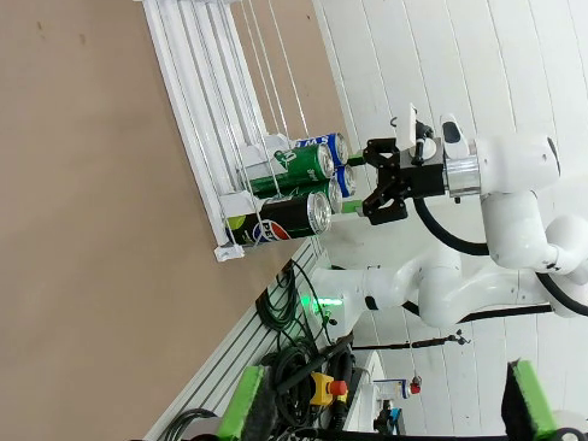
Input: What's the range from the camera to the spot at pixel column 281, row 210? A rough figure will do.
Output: About 54 centimeters
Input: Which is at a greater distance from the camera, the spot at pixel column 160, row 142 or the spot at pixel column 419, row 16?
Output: The spot at pixel column 419, row 16
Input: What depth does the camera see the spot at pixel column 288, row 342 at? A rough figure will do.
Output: About 100 centimeters
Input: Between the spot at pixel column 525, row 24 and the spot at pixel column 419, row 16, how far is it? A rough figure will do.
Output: About 48 centimeters
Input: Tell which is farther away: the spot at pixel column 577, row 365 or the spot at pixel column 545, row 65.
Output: The spot at pixel column 577, row 365
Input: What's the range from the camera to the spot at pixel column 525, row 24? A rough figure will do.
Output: About 159 centimeters
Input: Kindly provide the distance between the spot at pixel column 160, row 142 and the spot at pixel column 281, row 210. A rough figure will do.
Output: About 17 centimeters
